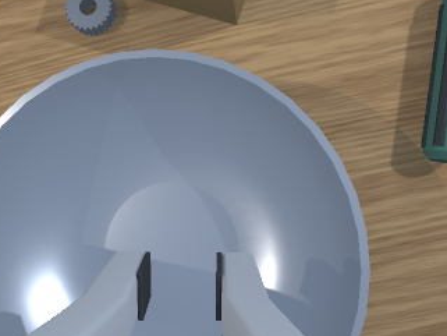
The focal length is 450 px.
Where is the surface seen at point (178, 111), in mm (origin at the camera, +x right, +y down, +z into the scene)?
(-19, -25, 195)

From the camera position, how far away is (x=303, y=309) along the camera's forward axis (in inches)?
7.24

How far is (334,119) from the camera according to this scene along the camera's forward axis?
0.209 metres

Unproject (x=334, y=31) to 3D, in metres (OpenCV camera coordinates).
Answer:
(0.053, -0.065, 0.212)

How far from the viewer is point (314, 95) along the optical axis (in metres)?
0.211

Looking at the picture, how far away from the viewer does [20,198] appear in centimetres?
19.2

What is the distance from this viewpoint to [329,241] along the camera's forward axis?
0.177 meters

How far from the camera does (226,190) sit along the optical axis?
206 millimetres

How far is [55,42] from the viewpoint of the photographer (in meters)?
0.223

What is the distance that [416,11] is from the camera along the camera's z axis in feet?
0.689

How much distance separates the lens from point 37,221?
0.652 feet
